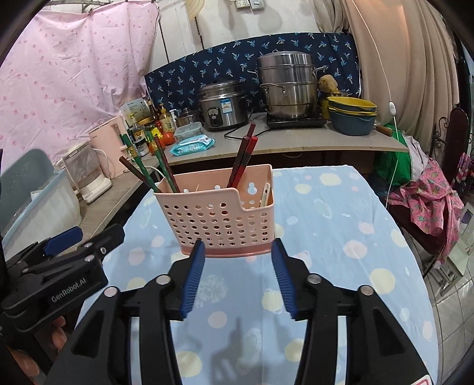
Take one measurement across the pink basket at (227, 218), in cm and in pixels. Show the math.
Physical size ~ 15.8 cm
Edge pixels: (212, 170), (220, 257)
Size in pixels = sqrt((220 - 212)**2 + (257 - 170)**2) = 87 px
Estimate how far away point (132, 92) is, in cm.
96.1
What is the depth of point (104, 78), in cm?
69.3
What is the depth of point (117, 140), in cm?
64.4
